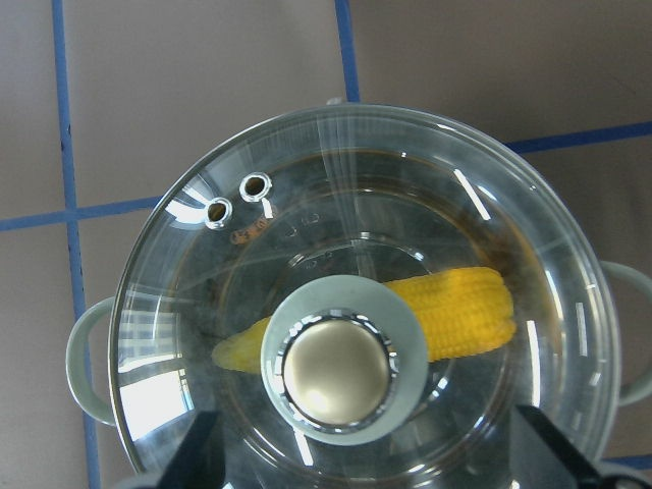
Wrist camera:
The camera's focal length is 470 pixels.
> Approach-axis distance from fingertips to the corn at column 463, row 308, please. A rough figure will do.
4 in
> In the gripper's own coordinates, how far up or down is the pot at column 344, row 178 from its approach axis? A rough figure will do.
3 in up
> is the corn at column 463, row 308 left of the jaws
nope
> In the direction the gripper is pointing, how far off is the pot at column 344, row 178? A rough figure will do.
4 in
